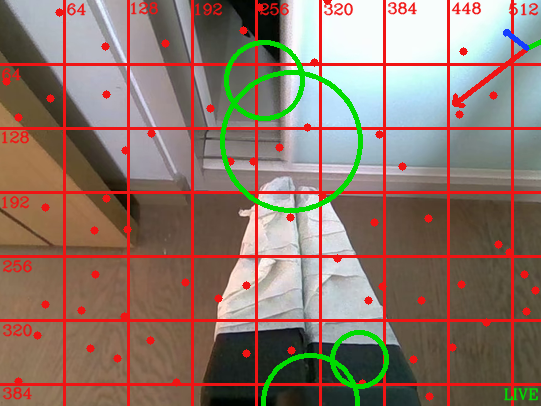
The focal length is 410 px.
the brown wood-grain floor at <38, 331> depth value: 675 mm
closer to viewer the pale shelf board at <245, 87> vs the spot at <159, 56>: the spot at <159, 56>
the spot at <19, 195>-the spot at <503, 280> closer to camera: the spot at <19, 195>
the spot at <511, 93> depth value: 568 mm
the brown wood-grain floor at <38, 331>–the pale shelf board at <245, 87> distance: 580 mm
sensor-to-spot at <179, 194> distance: 758 mm
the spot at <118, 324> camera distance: 681 mm
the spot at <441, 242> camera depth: 754 mm
